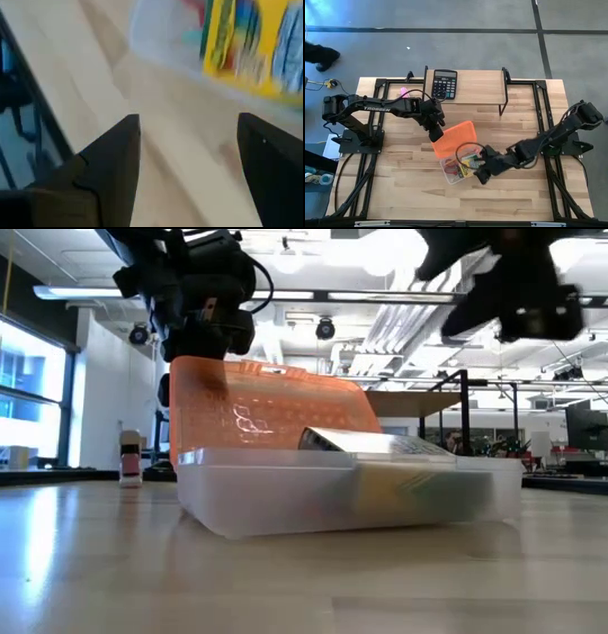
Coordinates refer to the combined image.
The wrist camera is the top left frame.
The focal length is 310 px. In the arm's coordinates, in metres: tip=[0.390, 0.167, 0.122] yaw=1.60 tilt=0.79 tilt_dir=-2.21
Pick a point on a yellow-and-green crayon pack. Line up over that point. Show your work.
Yellow-and-green crayon pack: pixel (300, 35)
Going straight down, the gripper lands at: (293, 115)
Offset right in the image ≈ 0.017 m
Offset up in the image ≈ 0.045 m
Image right, in the arm's axes = (cos(yaw), sin(yaw)) = (cos(1.60), sin(1.60)) = (-0.029, 1.000)
Image up, in the arm's axes = (-sin(yaw), cos(yaw)) = (-1.000, -0.029)
Move = offset right × image right + offset up × image up = 0.017 × (-0.029, 1.000) + 0.045 × (-1.000, -0.029) = (-0.045, 0.016) m
New position = tip + move = (0.390, 0.167) + (-0.045, 0.016) = (0.345, 0.183) m
Distance to move = √((-0.045)² + 0.016²) = 0.048 m
Lined up already (within 0.02 m)? 0.048 ≥ 0.02, so no
